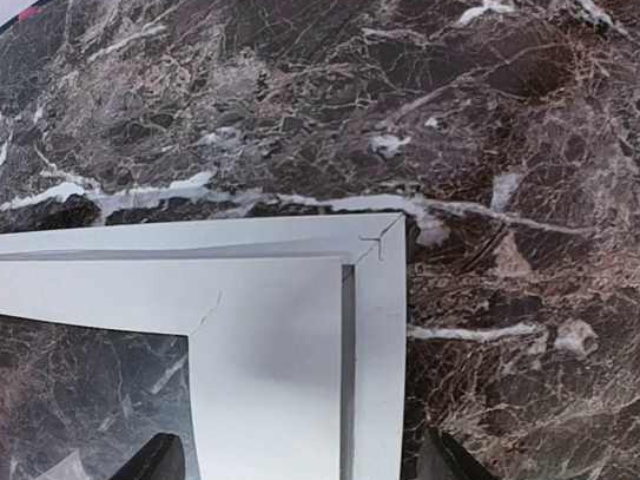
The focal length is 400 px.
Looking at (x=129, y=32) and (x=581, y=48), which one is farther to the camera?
(x=129, y=32)

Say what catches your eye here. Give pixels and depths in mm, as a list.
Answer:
- wide-bordered white mat [264,368]: 119 mm

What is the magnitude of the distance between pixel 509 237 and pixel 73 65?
215mm

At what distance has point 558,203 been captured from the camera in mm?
121

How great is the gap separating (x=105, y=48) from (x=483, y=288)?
7.79 inches

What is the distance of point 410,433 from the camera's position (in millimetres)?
125

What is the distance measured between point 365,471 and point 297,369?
0.04 metres

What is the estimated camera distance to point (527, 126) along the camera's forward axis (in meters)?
0.12

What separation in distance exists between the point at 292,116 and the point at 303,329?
0.08 metres

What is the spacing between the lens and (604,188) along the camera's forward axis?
0.12 metres

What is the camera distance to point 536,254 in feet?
0.40

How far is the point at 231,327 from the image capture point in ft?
0.40

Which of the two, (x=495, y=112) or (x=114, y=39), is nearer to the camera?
(x=495, y=112)

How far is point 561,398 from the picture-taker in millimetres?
115

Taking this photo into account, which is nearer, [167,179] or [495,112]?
[495,112]

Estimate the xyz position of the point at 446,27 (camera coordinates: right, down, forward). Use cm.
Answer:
(4.8, -8.0, 13.4)

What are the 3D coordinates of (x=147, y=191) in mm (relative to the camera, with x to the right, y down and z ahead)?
(-69, -20, 152)

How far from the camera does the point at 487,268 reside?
0.409ft
